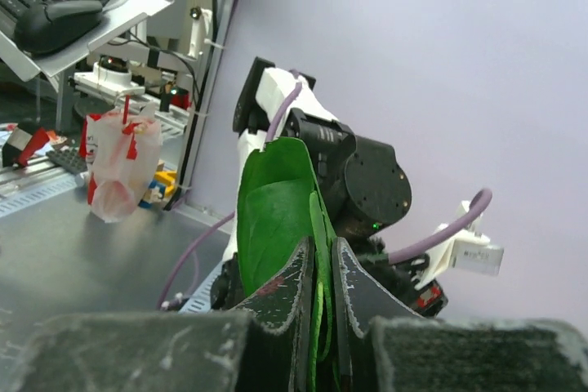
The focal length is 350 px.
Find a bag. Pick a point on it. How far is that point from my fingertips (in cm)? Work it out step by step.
Where the fingertips would meet: at (327, 247), depth ≈ 14.9 cm
Bag: at (126, 142), depth ≈ 61.3 cm
Ahead = object depth − fingertip depth = 61.3 − 14.9 = 46.4 cm
Right of the fingertips ≈ -36.5 cm
Down from the fingertips ≈ -11.8 cm
Distance = √(ahead² + right² + down²) = √(46.4² + (-36.5)² + (-11.8)²) = 60.2 cm
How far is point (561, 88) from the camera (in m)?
0.626
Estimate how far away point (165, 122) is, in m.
1.176
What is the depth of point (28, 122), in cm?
68.1
